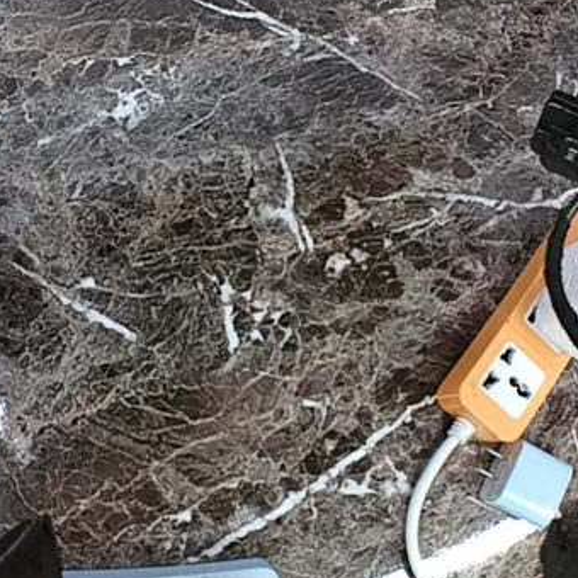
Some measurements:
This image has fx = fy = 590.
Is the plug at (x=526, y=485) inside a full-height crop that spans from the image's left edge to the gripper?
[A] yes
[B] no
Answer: [B] no
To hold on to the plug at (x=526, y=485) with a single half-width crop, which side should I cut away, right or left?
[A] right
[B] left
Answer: [B] left
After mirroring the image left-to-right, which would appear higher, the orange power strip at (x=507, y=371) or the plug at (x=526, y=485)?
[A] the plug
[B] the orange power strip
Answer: [B] the orange power strip
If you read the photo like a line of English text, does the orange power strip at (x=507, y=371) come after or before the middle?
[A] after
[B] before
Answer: [A] after
